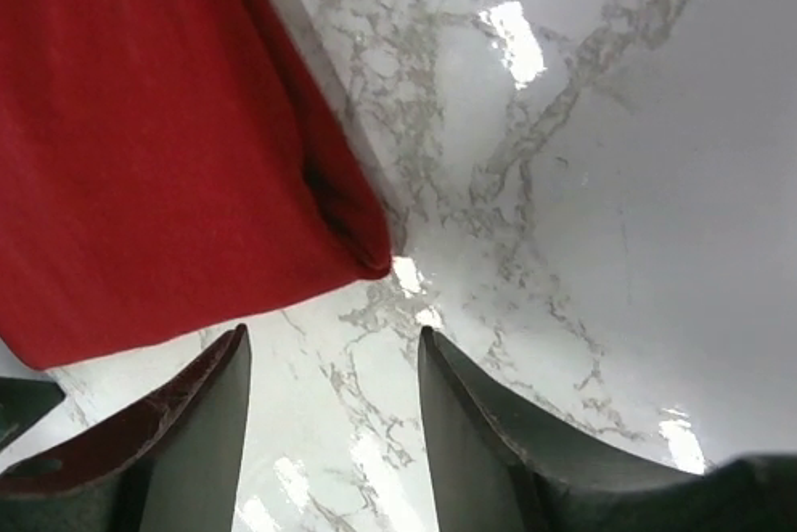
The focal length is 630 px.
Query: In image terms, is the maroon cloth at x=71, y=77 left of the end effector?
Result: yes
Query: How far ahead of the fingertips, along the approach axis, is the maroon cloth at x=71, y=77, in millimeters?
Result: 83 millimeters
